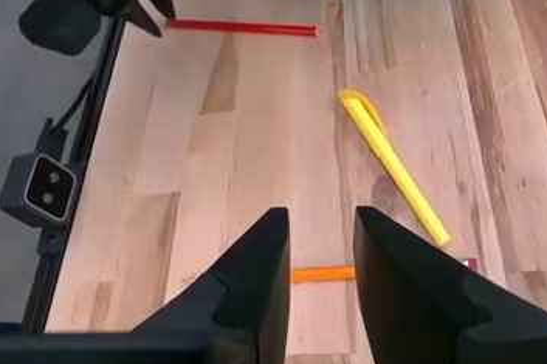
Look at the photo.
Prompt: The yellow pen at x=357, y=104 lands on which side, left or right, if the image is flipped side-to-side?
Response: Left

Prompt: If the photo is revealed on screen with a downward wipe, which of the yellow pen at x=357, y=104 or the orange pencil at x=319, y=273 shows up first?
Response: The yellow pen

